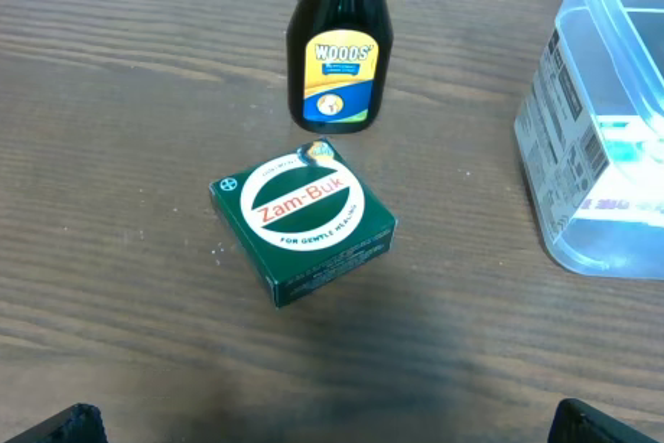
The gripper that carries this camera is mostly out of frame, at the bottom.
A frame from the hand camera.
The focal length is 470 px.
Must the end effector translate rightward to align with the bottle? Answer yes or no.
yes
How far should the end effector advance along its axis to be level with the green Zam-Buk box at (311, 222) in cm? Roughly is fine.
12 centimetres ahead.
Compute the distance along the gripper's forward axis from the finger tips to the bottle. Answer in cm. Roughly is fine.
17 centimetres ahead.
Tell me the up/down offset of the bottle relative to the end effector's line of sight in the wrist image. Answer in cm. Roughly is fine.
It's 7 centimetres up.
